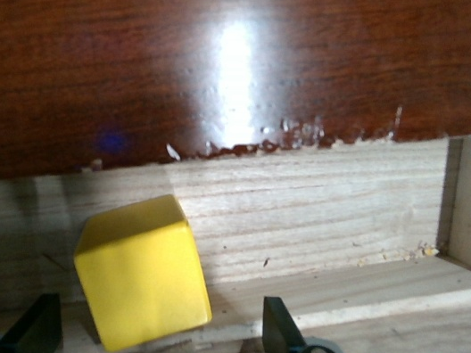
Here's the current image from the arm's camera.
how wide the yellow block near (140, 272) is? 4.8 centimeters.
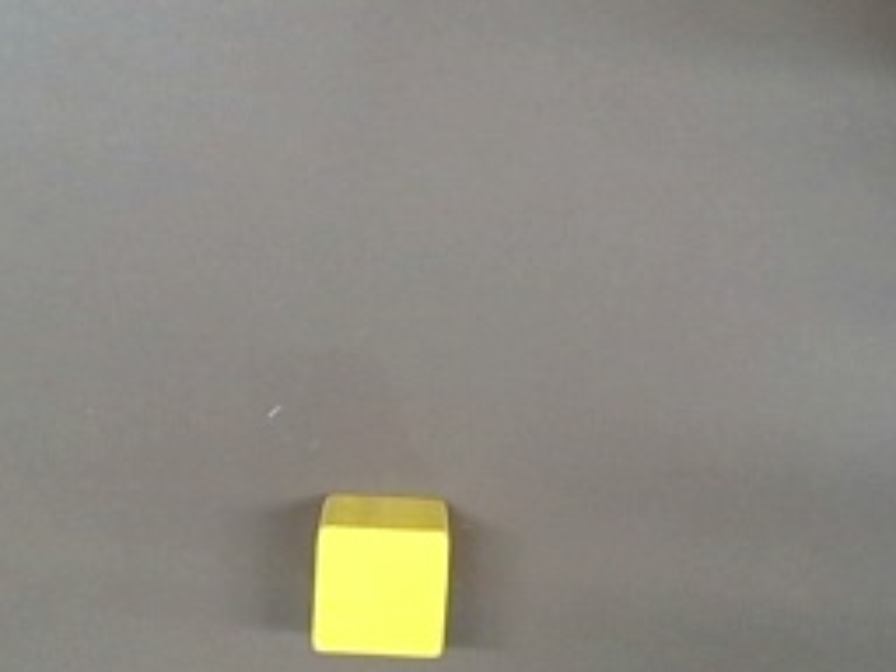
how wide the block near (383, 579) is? 5.1 centimeters.
